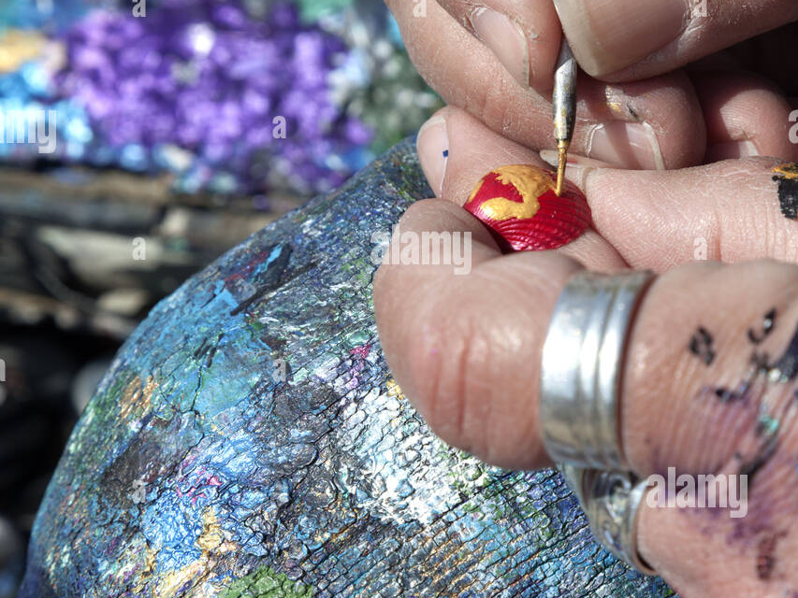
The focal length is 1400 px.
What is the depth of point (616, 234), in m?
0.20
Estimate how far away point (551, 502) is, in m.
0.19
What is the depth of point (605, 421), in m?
0.16
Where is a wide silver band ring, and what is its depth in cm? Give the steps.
Location: (587, 369)
Edges: (575, 464), (600, 275)
Size in the image = √((600 − 575)² + (464 − 275)²) = 191 px
Physical size ≈ 2.2 cm
Depth = focal length × physical size / size in the image = 1400 × 2.2 / 191 = 16.1 cm
